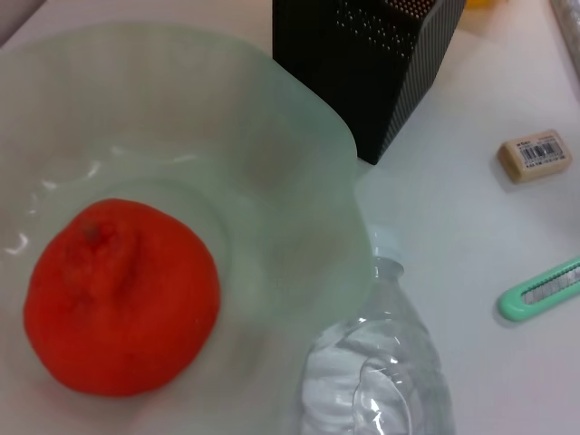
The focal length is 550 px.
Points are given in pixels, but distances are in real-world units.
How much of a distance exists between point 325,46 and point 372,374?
15.3 cm

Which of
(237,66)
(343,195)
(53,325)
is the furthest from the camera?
(237,66)

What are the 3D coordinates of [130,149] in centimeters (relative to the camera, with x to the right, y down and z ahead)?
(-8.5, -3.9, 30.8)

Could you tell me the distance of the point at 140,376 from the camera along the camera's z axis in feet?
0.74

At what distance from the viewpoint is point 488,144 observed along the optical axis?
1.050ft

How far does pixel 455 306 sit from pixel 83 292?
176 millimetres

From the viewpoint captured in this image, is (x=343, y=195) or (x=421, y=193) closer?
(x=343, y=195)

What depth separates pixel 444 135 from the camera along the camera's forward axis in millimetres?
322

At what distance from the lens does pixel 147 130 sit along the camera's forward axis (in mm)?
305

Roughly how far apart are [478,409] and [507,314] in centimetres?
4.8

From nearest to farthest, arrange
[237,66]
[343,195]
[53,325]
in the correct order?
[53,325]
[343,195]
[237,66]

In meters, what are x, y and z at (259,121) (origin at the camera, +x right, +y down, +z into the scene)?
(-0.012, -0.050, 0.283)

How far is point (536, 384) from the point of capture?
0.860 ft

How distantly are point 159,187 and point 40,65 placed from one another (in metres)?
0.08

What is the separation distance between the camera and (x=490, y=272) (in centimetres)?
28.6

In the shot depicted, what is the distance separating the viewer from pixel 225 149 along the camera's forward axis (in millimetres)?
302

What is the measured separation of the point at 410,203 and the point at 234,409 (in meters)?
0.14

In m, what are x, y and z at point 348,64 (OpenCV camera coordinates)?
(0.030, -0.072, 0.257)

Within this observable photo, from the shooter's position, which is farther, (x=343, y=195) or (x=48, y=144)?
(x=48, y=144)

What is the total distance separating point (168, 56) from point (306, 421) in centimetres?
19.0

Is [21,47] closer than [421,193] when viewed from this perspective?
Yes

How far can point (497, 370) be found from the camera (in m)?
0.27

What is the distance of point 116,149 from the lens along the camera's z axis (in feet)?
1.01
